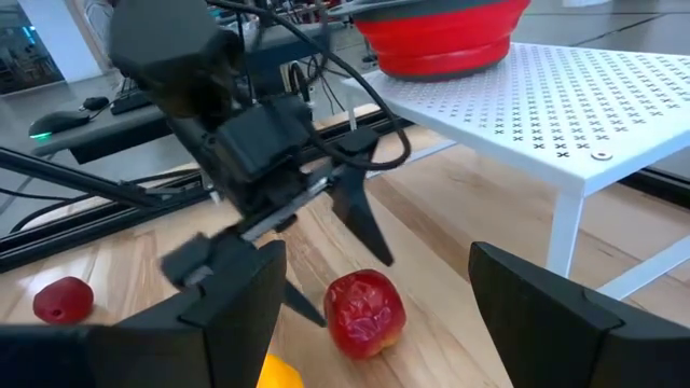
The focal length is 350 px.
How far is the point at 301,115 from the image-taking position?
8.43 inches

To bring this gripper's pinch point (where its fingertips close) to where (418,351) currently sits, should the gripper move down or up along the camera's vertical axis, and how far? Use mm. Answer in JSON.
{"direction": "down", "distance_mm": 98}

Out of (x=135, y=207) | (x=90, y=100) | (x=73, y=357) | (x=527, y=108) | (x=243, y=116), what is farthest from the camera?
(x=90, y=100)

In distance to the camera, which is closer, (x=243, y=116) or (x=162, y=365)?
(x=162, y=365)

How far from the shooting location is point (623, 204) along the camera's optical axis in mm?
352

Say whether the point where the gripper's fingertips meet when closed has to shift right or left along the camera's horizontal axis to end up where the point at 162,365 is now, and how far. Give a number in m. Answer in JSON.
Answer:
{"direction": "left", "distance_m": 0.036}

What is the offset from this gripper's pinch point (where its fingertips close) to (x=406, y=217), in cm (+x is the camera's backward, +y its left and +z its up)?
(-29.3, -5.9, -0.7)

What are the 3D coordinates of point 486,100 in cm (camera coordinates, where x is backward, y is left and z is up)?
(-29.3, -11.8, 7.9)

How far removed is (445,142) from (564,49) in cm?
20.0

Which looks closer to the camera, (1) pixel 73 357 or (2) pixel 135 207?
(1) pixel 73 357

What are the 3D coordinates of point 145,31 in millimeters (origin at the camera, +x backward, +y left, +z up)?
(-192, 111, 90)

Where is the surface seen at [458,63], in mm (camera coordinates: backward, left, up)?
(-348, -112, 131)

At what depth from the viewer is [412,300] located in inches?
11.83

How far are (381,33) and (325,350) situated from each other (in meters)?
0.30

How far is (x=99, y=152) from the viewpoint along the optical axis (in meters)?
0.76

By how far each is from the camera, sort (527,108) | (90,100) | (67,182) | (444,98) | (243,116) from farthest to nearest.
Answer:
1. (90,100)
2. (67,182)
3. (444,98)
4. (527,108)
5. (243,116)

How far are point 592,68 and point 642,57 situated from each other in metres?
0.04

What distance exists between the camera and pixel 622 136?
0.20m

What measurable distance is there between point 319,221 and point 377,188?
94mm

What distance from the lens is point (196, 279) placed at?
0.21 meters

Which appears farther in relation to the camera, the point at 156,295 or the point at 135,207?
the point at 135,207

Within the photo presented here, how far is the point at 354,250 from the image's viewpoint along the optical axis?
0.37m

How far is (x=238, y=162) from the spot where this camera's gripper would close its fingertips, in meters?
0.12

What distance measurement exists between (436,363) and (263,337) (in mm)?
201

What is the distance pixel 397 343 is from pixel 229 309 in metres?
0.23

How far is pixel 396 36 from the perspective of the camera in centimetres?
34.8

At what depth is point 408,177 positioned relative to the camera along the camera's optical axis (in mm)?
478
